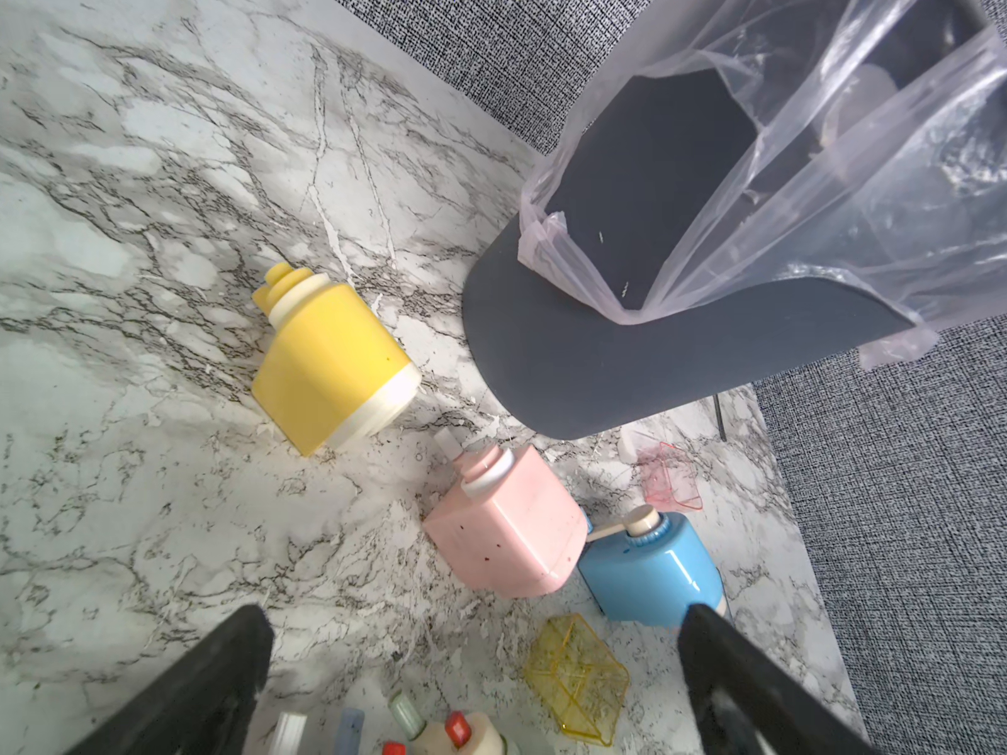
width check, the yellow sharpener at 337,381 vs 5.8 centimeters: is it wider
yes
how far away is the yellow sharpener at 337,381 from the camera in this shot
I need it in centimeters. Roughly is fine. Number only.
19
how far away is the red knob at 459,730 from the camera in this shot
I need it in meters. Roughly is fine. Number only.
0.19
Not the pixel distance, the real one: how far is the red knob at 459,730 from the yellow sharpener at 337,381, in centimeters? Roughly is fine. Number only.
16
